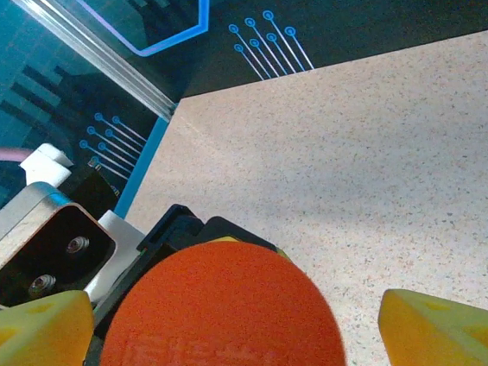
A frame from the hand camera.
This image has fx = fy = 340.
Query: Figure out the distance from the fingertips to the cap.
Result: 30 mm
